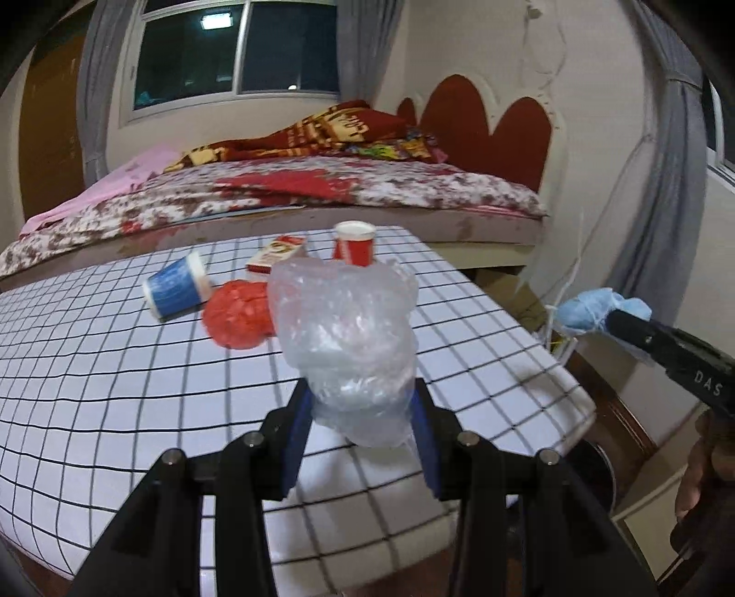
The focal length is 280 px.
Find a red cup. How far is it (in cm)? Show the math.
Location: (353, 244)
Edge pixels: (335, 242), (373, 244)
Size in the image = √((373 - 335)² + (244 - 242)²) = 38 px
Real size ≈ 4.7 cm
Depth = focal length × real size / size in the image = 280 × 4.7 / 38 = 34.6 cm
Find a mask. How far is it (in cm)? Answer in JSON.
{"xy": [593, 312], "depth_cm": 14.3}
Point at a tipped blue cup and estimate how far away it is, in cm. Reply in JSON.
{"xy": [177, 287], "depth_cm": 27.7}
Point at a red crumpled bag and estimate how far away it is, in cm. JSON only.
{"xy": [239, 317], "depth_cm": 26.6}
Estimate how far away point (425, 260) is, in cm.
46.8
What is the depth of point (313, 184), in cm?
59.3
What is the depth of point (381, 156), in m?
1.25
